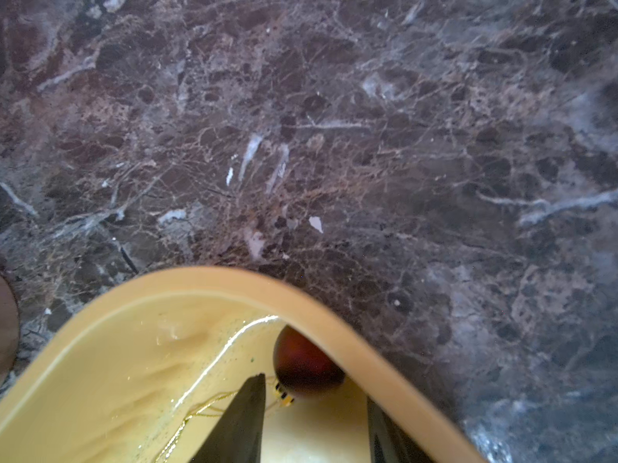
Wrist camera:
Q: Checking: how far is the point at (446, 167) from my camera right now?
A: 112 mm
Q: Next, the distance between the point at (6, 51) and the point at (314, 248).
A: 236 mm
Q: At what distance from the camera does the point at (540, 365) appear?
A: 96 mm
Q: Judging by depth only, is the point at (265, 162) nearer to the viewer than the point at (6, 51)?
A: yes
